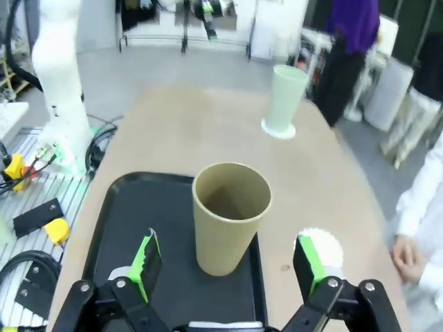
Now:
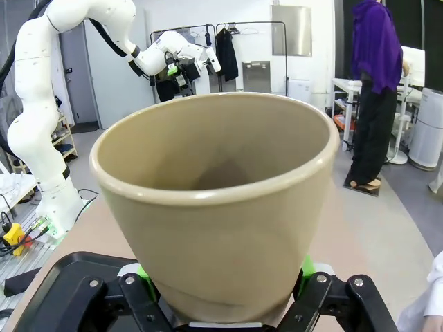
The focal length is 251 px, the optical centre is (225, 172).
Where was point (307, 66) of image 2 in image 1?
[277, 13]
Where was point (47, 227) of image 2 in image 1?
[55, 155]
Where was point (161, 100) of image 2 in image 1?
[124, 28]
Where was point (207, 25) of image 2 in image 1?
out of view
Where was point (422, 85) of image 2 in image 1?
[389, 54]
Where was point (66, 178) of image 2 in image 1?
[82, 101]
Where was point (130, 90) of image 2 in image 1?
[93, 17]
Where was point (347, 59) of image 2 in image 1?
[318, 13]
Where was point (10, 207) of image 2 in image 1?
[1, 138]
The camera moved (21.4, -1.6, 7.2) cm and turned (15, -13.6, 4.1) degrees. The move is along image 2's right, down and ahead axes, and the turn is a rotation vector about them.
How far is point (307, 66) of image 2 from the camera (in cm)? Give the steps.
Match in image 1: (277, 13)
Lens distortion: too large to triangulate
Depth by eye ≈ 350.6 cm
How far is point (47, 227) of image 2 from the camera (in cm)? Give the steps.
Match in image 1: (55, 155)
Lens distortion: too large to triangulate
Depth by eye ≈ 62.4 cm
